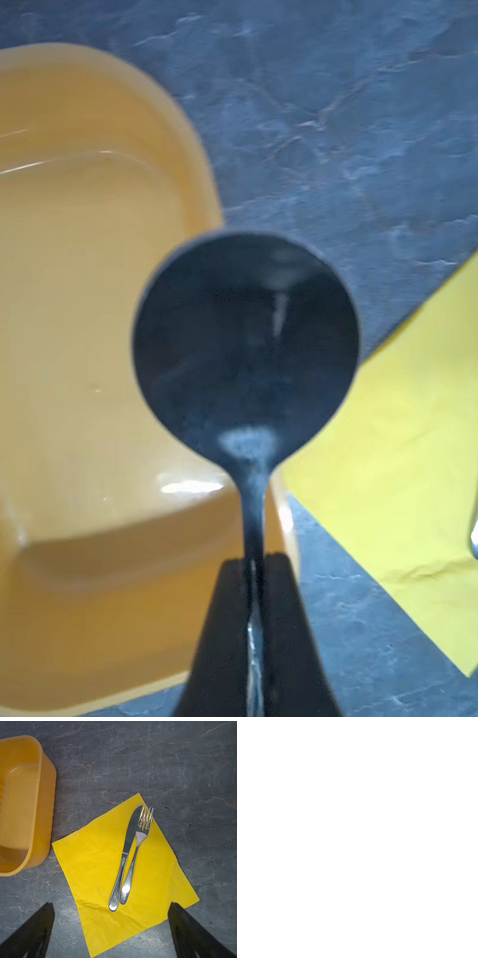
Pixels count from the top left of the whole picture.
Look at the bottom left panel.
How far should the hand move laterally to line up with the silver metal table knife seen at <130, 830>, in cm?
4 cm to the right
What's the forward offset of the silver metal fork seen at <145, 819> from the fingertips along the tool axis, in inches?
7 in
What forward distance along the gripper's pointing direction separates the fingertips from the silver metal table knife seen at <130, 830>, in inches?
7 in
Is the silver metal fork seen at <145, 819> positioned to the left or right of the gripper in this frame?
right
